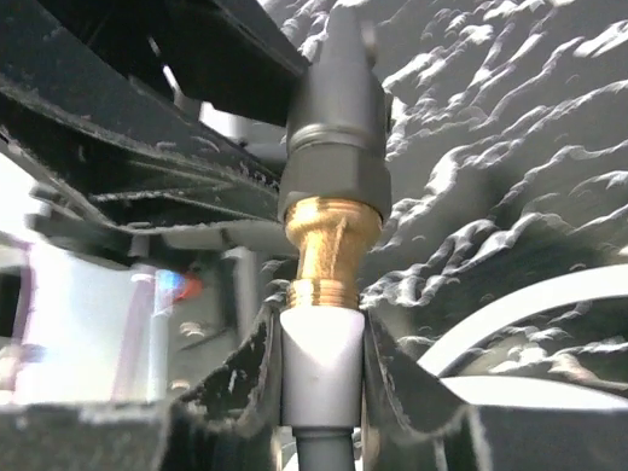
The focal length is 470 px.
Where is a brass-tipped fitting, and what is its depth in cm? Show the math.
Pixel: (333, 231)
Edges: (331, 304), (333, 198)
Apparent span = √((333 − 331)² + (304 − 198)²) = 106 px
Real span ≈ 2.6 cm
Distance = focal length × real span ÷ apparent span = 470 × 2.6 ÷ 106 = 11.5 cm
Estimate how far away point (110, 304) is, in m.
0.588
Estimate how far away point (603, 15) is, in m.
0.266
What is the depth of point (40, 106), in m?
0.101
